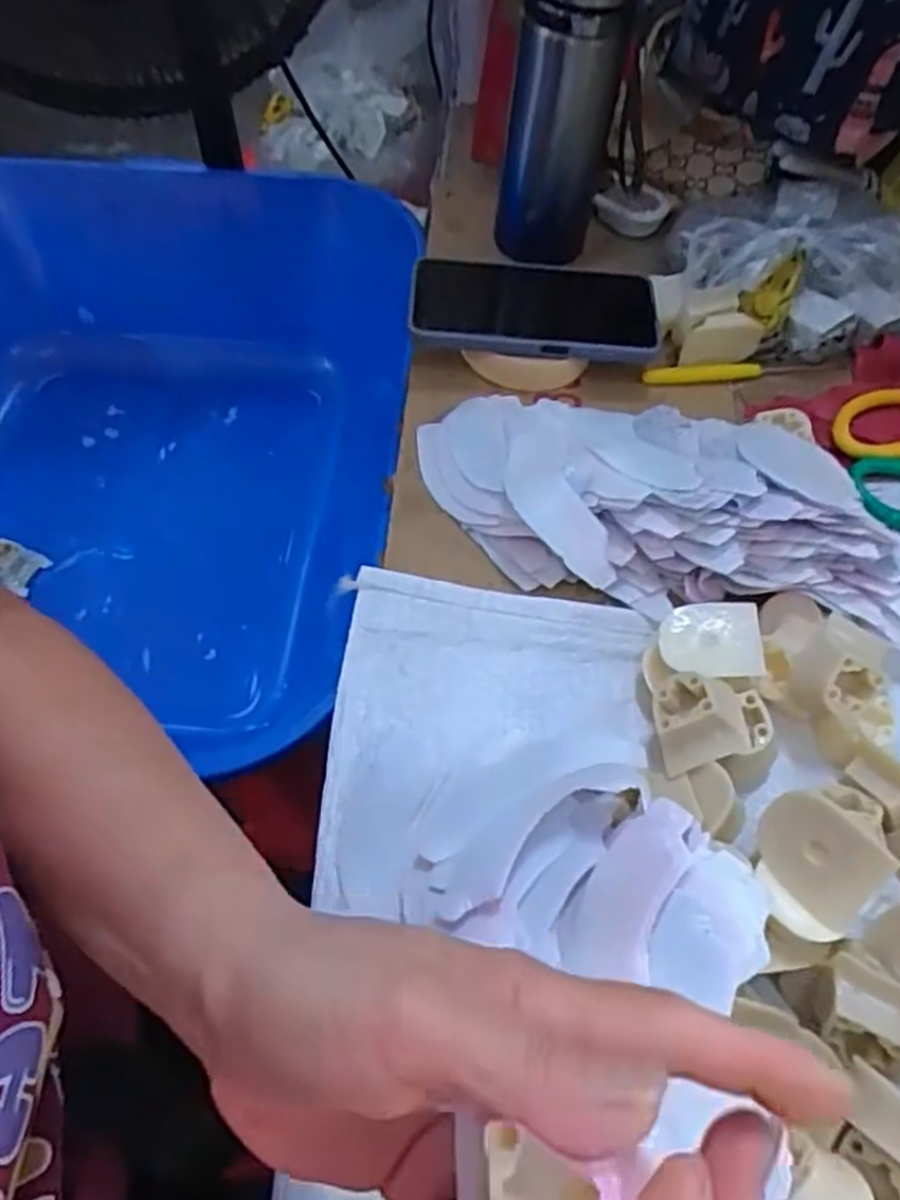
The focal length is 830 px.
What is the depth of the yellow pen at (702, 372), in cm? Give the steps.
Edges: (641, 377), (762, 372)
Actual span across the line of sight ~ 8.2 cm
Span in the image = sqrt((762 - 641)**2 + (377 - 372)**2) = 121 px
Depth = focal length * actual span / span in the image = 830 * 8.2 / 121 = 56.2 cm
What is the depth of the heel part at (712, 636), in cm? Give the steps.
Edges: (657, 640), (761, 640)
Actual span across the line of sight ~ 5.3 cm
Span in the image = 761 - 657 = 104 px
Depth = focal length * actual span / span in the image = 830 * 5.3 / 104 = 42.3 cm
